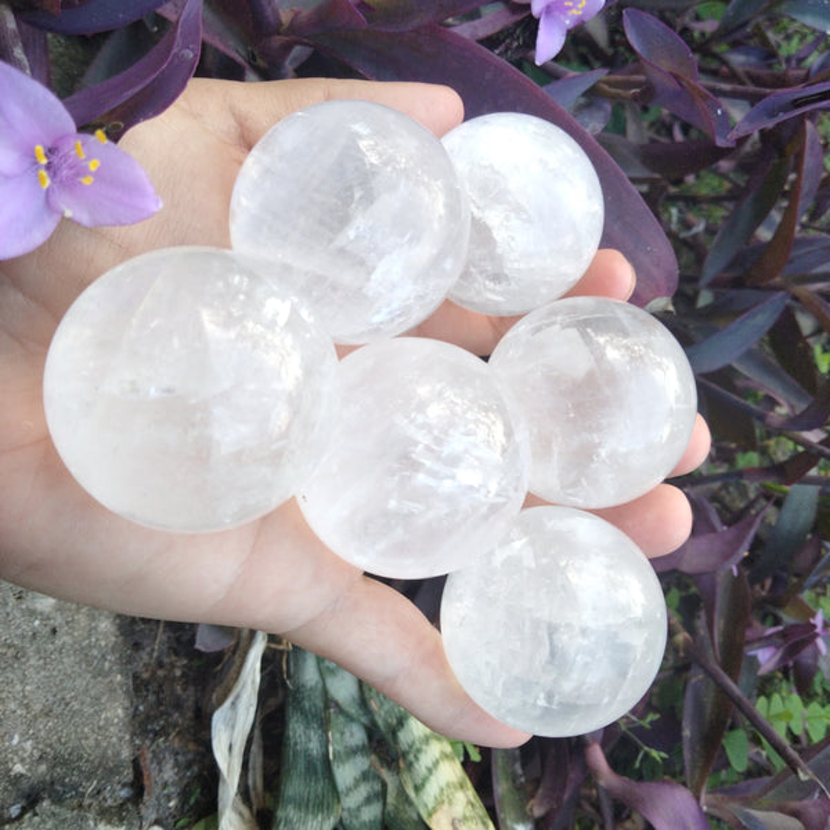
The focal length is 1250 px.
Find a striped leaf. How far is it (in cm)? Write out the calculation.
Location: (429, 769)
Edges: (364, 684), (472, 829)
Size in pixels = √((472 - 364)² + (829 - 684)²) = 181 px
Real size ≈ 3.9 cm
Depth = focal length × real size / size in pixels = 1250 × 3.9 / 181 = 26.9 cm
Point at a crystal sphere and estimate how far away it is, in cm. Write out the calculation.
Location: (190, 392)
Edges: (51, 345), (325, 436)
Size in pixels = √((325 - 51)² + (436 - 345)²) = 289 px
Real size ≈ 4.7 cm
Depth = focal length × real size / size in pixels = 1250 × 4.7 / 289 = 20.3 cm
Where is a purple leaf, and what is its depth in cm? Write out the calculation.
Location: (515, 96)
Edges: (324, 32), (675, 259)
Size in pixels = √((675 - 324)² + (259 - 32)²) = 418 px
Real size ≈ 8.7 cm
Depth = focal length × real size / size in pixels = 1250 × 8.7 / 418 = 26.0 cm
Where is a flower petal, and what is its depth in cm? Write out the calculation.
Location: (100, 183)
Edges: (53, 159), (155, 212)
Size in pixels = √((155 - 53)² + (212 - 159)²) = 115 px
Real size ≈ 1.9 cm
Depth = focal length × real size / size in pixels = 1250 × 1.9 / 115 = 20.7 cm
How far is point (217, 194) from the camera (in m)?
0.248
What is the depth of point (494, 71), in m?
0.257
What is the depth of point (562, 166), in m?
0.243
